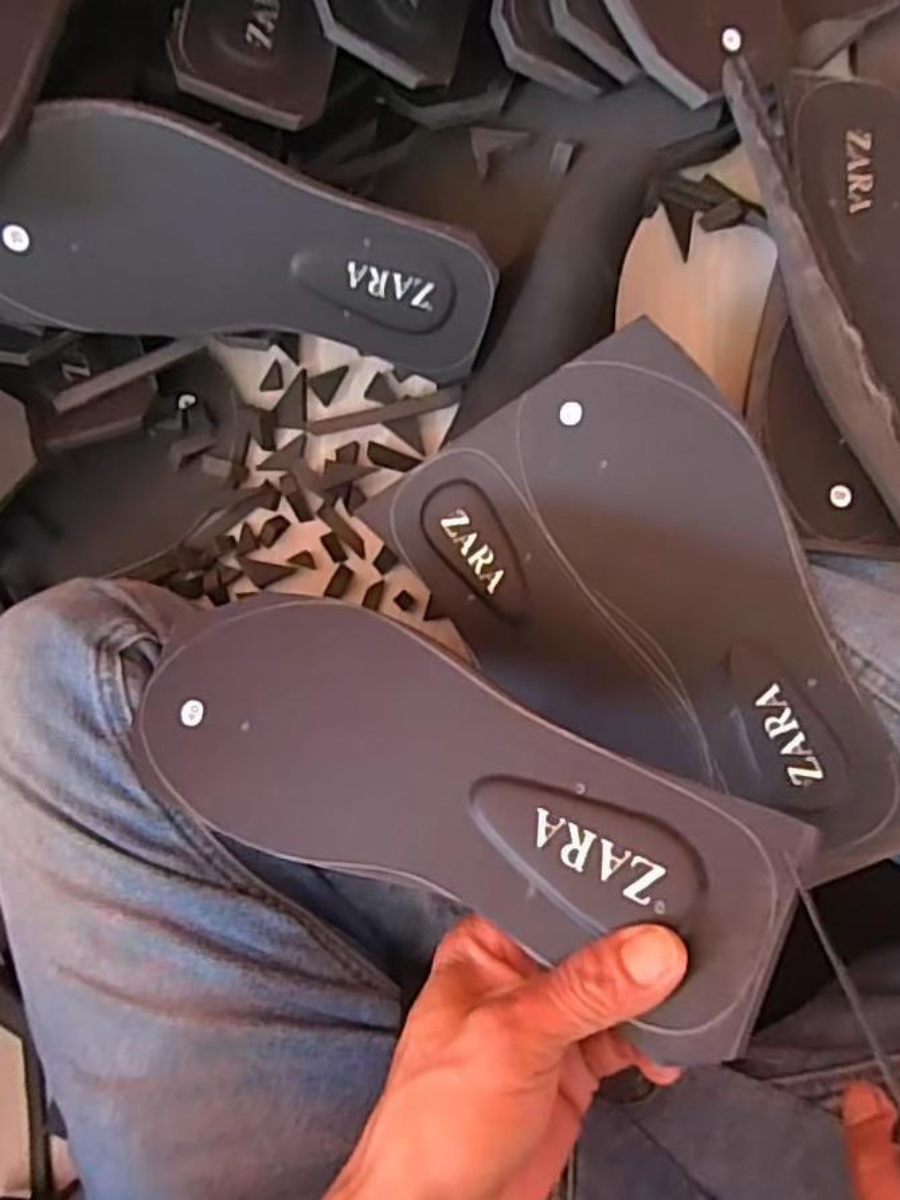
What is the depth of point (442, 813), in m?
0.295
